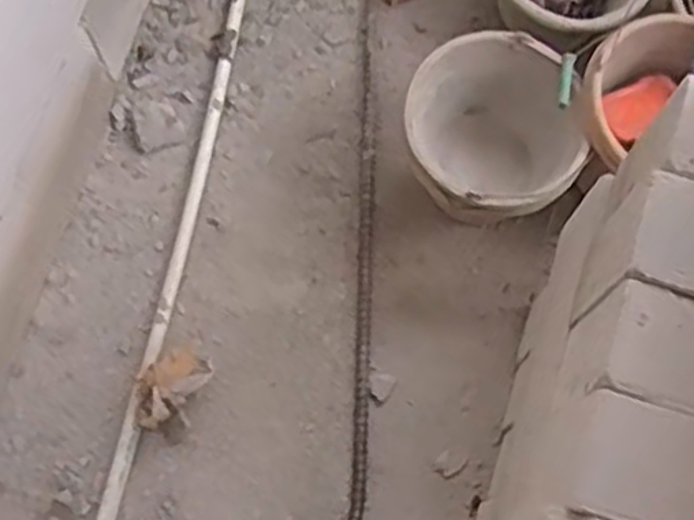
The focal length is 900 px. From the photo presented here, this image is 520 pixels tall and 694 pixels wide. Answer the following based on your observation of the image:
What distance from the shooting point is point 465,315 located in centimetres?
132.8

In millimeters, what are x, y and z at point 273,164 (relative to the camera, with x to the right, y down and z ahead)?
(-113, -148, 1413)

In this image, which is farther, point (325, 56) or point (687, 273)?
point (325, 56)

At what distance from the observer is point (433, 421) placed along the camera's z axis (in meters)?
1.296

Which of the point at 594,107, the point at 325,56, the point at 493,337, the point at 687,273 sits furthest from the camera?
the point at 325,56

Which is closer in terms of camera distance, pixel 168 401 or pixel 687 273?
pixel 687 273

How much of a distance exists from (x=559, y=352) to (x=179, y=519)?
0.624 metres

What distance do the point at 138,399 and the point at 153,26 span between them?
23.67 inches

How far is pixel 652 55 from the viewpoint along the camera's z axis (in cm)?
123.7

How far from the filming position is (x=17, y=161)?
45.80 inches

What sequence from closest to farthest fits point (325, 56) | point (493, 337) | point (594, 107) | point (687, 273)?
point (687, 273)
point (594, 107)
point (493, 337)
point (325, 56)

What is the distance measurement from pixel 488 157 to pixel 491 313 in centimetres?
25.9

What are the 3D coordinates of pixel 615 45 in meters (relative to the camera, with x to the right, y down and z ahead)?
(0.360, -0.288, 1.209)

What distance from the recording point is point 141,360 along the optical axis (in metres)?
1.325

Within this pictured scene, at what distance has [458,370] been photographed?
1.312 metres

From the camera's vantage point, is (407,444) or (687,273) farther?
(407,444)

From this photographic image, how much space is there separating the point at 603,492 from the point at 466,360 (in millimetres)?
621

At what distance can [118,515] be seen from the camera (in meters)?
1.247

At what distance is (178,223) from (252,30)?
0.341 meters

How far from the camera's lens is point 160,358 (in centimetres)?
128.1

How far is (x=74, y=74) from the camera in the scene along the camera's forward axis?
1.253 metres

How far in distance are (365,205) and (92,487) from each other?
56.9cm

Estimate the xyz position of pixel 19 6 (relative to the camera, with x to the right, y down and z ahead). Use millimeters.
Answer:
(-374, -291, 1067)
